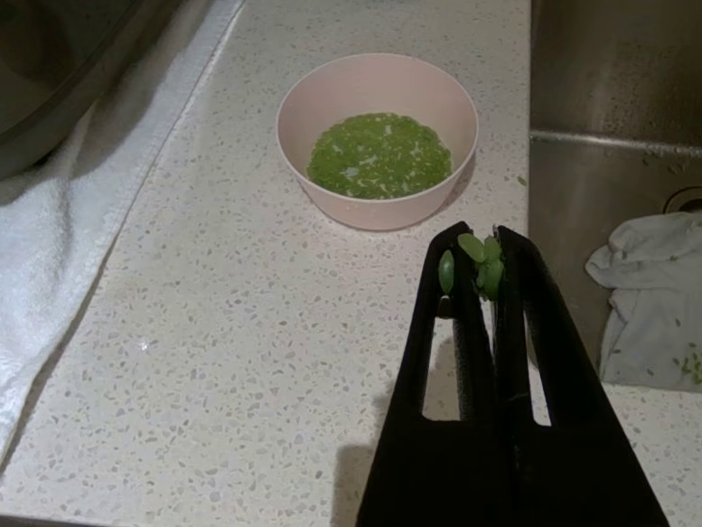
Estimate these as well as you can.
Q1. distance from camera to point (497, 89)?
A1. Roughly 42 cm

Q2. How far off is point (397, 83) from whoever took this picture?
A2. Roughly 39 cm

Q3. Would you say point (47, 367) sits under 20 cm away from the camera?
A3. No

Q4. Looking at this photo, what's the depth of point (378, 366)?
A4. Roughly 32 cm

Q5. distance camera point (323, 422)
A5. Roughly 31 cm

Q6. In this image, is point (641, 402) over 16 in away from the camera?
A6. No

